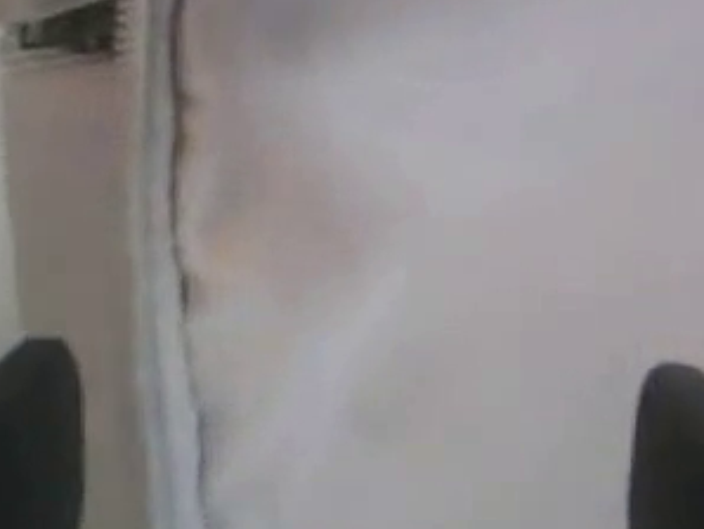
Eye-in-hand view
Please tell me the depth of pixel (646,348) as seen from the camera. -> 11.1 in.
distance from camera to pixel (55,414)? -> 4.3 in.
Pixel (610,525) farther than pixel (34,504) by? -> 7.0 in.
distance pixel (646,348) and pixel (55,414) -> 7.8 in.
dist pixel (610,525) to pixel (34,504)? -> 8.0 in.
